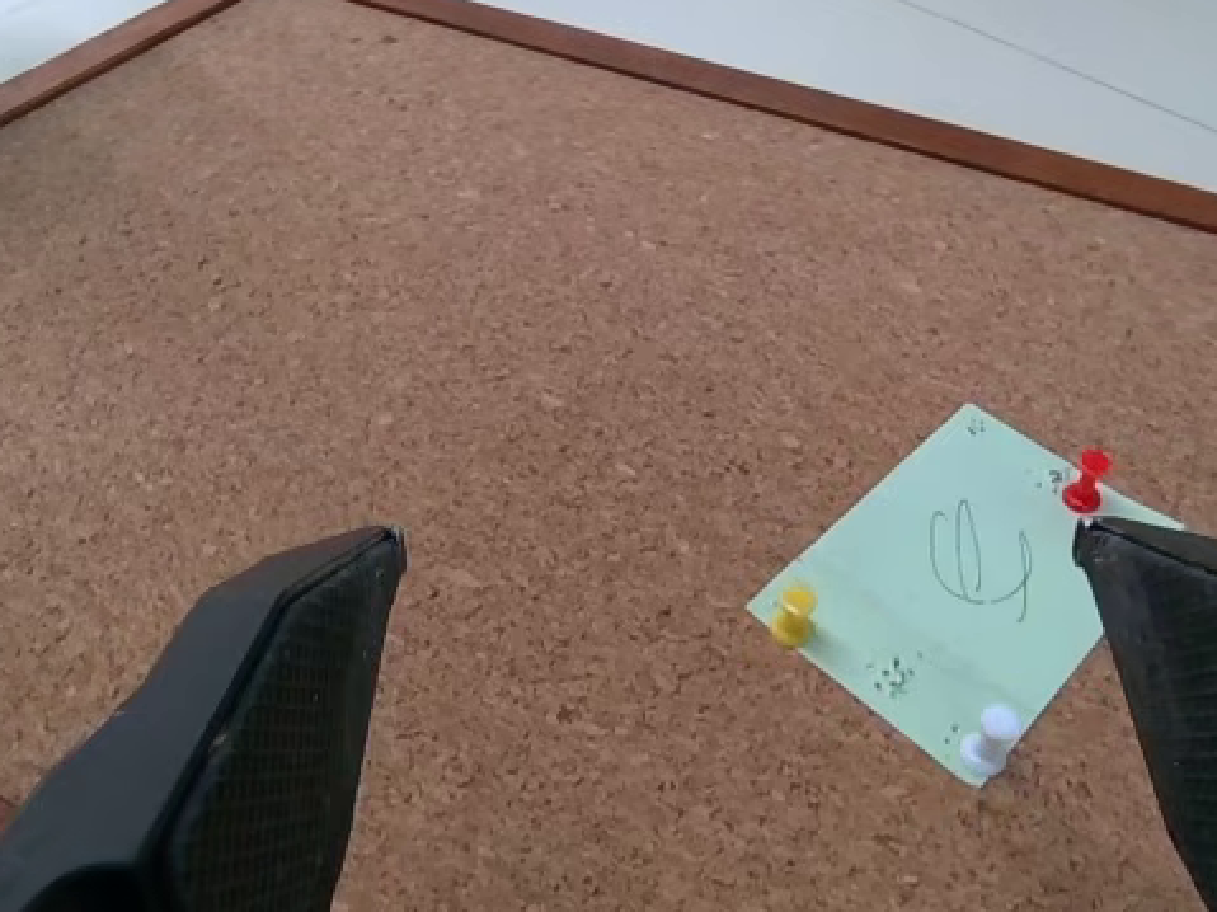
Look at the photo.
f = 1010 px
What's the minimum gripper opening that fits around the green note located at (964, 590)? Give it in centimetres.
5.0 cm.
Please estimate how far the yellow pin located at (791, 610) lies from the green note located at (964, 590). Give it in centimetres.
3.7 cm.
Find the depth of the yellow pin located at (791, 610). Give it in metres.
0.175 m.
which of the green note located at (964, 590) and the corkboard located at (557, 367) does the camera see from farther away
The corkboard.
